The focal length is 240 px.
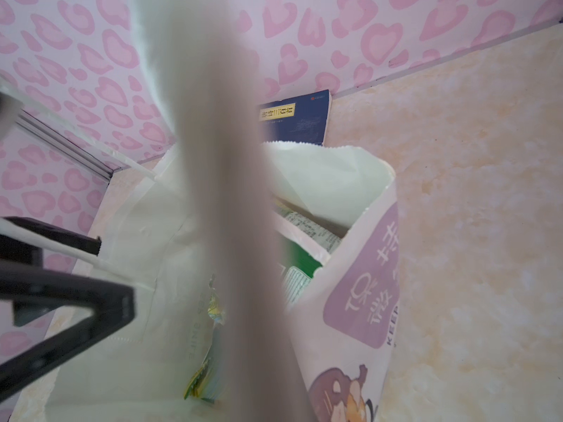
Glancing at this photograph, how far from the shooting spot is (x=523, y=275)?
28.0 cm

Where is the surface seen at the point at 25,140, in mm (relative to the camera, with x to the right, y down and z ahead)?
(-723, -187, 643)

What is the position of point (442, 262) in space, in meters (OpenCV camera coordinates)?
(0.210, 0.063, 0.316)

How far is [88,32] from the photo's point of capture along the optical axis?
1.518 feet

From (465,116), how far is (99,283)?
0.502m

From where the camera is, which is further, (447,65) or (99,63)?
(99,63)

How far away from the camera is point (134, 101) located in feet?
1.932

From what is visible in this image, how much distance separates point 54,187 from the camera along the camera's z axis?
0.690 metres

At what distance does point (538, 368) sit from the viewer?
0.246 meters

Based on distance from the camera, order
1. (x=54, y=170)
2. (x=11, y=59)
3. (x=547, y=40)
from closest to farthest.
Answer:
1. (x=547, y=40)
2. (x=11, y=59)
3. (x=54, y=170)

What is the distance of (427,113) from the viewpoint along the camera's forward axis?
0.419 metres

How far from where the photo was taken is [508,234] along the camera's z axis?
0.992 feet

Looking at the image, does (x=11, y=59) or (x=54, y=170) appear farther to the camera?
(x=54, y=170)

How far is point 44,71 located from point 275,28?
0.546 meters

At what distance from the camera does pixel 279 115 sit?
1.786ft

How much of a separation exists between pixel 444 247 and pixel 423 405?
17.7 centimetres

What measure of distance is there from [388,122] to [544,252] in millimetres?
274
